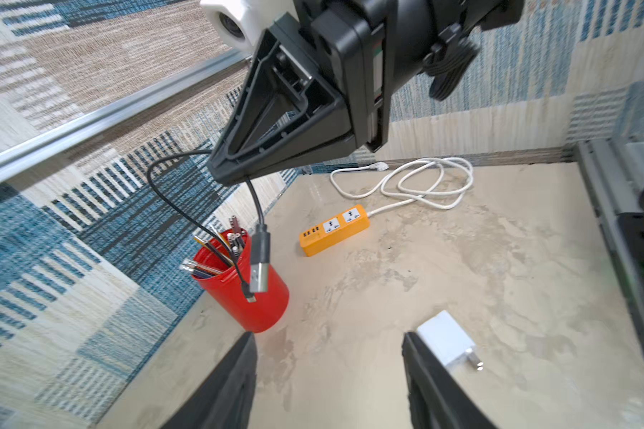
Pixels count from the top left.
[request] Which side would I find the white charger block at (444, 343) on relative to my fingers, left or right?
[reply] right
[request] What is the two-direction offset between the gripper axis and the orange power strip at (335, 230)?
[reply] 0.5 centimeters to the right, 18.7 centimeters down
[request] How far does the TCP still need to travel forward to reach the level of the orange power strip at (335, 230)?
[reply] ~38.3 centimeters
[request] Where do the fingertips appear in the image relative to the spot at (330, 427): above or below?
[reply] above
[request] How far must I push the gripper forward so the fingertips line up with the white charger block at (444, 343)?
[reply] ~13.3 centimeters
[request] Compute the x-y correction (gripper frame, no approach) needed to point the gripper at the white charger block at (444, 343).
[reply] 13.9 centimeters to the right, 18.8 centimeters down
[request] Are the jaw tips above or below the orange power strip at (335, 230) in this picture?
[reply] below
